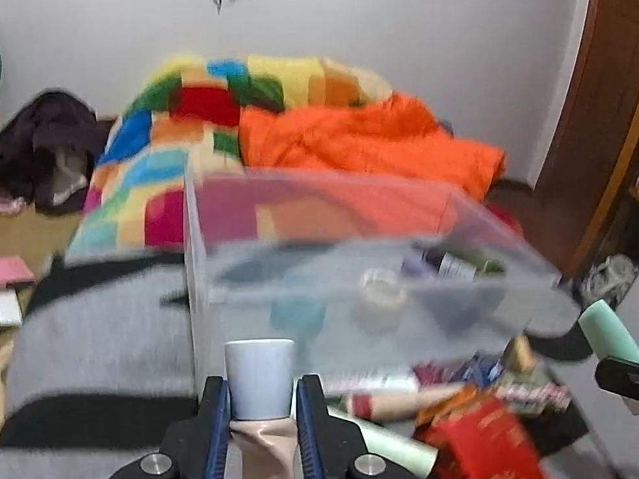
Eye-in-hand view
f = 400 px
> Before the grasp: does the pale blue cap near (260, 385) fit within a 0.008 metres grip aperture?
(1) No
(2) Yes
1
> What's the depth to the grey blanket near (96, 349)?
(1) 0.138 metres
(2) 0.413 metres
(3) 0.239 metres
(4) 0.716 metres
3
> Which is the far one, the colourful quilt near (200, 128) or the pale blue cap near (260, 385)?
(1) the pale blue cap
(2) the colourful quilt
2
